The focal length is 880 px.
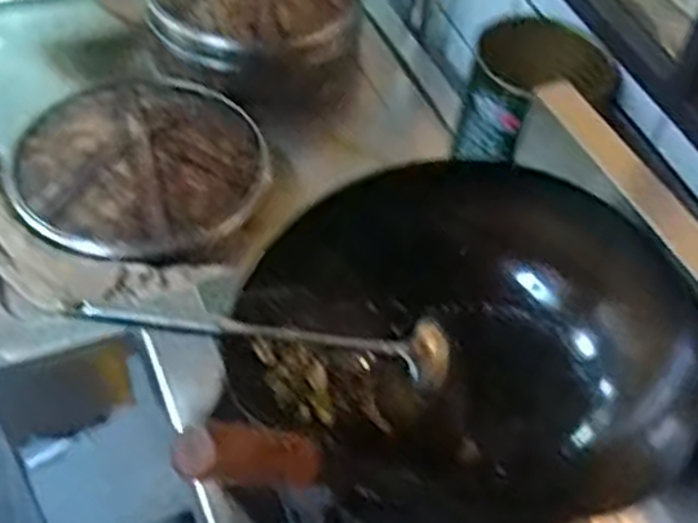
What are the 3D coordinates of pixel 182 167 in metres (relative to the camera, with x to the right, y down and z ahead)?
(-0.179, -0.102, 0.947)

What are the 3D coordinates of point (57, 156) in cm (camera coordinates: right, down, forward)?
(-32.0, -11.5, 96.5)

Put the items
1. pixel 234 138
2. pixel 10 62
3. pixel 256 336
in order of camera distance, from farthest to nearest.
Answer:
pixel 10 62, pixel 234 138, pixel 256 336

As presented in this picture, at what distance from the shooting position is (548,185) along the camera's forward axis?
31.61 inches

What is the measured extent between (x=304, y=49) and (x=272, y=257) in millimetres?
426

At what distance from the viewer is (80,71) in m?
1.166

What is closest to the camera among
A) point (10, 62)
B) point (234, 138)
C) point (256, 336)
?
point (256, 336)

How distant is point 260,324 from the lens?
2.469 ft

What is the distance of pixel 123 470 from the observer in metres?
1.068

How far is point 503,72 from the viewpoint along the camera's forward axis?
36.98 inches

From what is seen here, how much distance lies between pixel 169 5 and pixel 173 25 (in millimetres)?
24

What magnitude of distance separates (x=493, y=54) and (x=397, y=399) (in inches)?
15.46

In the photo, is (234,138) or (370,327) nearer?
(370,327)

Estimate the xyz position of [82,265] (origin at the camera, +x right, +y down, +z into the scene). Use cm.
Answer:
(-27.8, 0.4, 92.0)

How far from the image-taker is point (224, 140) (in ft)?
3.261

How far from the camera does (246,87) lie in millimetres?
1060

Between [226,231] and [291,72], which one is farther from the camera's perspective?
[291,72]

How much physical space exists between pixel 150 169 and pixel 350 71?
0.356 metres

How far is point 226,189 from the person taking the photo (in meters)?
0.959

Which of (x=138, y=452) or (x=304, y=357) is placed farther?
(x=138, y=452)

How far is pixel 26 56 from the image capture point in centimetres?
115.0

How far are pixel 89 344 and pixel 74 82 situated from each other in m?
0.453

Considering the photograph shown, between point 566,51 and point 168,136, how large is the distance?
44.0cm
